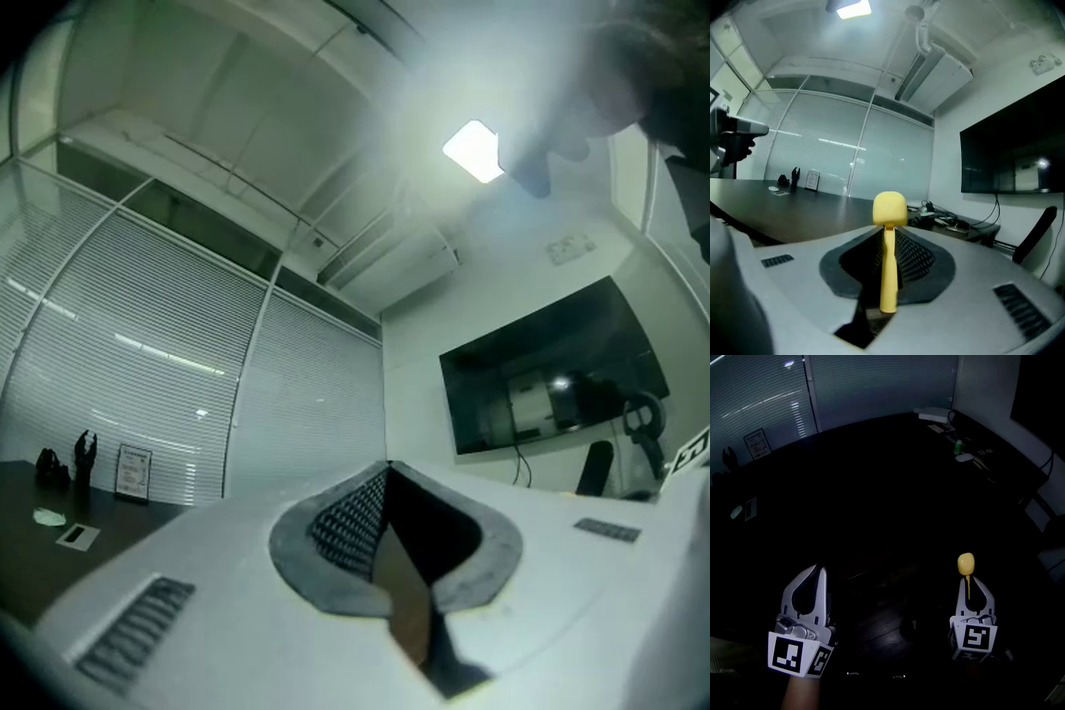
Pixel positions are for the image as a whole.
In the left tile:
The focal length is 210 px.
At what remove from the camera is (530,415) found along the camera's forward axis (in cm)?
87.3

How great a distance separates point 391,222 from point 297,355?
4.117 feet

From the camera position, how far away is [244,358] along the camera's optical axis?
4.240 feet

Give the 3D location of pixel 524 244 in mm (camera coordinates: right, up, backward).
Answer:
(1594, 1090, -1478)

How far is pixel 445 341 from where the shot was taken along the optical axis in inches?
70.13

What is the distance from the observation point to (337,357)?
6.018ft

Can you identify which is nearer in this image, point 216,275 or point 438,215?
point 216,275

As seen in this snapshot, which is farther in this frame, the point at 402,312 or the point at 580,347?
the point at 402,312

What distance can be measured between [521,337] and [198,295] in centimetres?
202.6

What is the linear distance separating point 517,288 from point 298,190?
7.593 feet

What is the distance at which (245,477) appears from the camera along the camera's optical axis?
3.410ft

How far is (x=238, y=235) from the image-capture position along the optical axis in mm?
1508

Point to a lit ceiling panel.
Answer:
(473, 152)

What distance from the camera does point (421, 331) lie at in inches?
80.01

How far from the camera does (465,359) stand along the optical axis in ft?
4.298

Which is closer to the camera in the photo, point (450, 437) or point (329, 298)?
point (450, 437)

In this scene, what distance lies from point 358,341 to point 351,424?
2.702ft

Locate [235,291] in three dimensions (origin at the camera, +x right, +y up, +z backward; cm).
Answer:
(-84.8, 43.7, -137.4)
